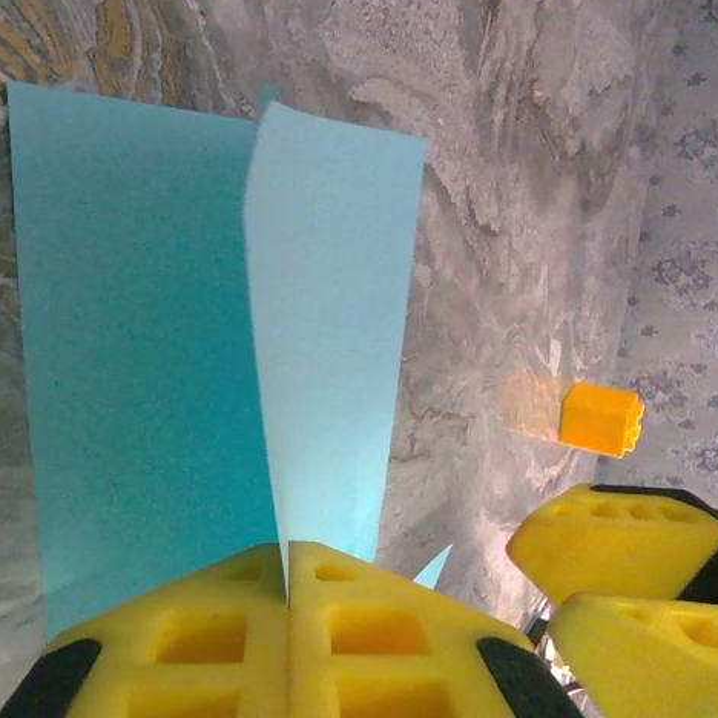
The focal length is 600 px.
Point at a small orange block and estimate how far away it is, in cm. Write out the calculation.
Location: (600, 418)
Edges: (595, 451), (606, 389)
Apparent span = √((606 − 595)² + (451 − 389)²) = 63 px
Actual span ≈ 4.1 cm
Distance = focal length × actual span ÷ apparent span = 600 × 4.1 ÷ 63 = 39.0 cm
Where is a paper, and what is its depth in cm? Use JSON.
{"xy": [134, 195], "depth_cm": 9.9}
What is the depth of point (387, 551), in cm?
21.1
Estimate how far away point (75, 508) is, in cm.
10.2
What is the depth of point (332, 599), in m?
0.072
